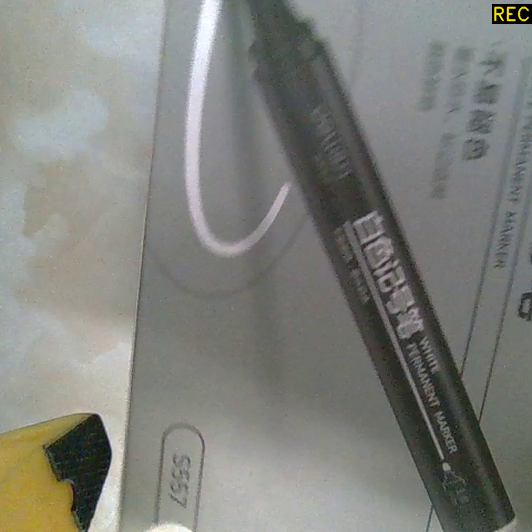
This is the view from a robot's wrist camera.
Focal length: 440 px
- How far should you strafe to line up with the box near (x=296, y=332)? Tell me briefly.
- Approximately 5 mm left.
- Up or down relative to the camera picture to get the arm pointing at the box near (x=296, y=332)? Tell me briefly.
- Go up.
